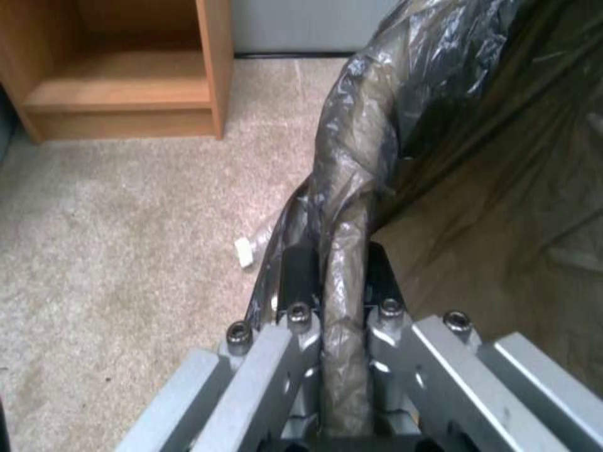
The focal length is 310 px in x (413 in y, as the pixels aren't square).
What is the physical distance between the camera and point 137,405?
0.381m

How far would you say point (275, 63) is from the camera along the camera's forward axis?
0.913m

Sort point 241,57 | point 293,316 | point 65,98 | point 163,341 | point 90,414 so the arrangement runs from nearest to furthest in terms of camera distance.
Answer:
1. point 293,316
2. point 90,414
3. point 163,341
4. point 65,98
5. point 241,57

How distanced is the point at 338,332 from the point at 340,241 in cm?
2.4

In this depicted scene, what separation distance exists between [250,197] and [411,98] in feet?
1.634

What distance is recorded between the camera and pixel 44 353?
0.397 m

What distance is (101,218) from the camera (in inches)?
21.10

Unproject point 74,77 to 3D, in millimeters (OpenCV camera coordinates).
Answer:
(-507, -251, 688)

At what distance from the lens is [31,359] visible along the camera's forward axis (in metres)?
0.391

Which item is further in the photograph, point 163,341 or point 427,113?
point 163,341

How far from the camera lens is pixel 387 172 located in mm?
118

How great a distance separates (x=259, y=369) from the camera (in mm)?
80

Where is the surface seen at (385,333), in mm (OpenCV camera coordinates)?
(26, 25, 99)

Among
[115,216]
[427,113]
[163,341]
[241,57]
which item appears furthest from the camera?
[241,57]

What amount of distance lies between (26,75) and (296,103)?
0.567 metres

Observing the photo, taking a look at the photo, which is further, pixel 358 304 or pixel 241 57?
pixel 241 57

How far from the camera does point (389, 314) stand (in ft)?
0.334

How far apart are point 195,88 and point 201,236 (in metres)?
0.281

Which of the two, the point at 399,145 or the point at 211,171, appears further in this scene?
the point at 211,171

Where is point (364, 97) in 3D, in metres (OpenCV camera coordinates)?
(0.024, -0.038, 0.120)

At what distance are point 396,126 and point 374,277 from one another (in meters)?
0.045

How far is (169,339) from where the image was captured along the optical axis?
43.3 cm

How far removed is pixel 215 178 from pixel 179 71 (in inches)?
9.52
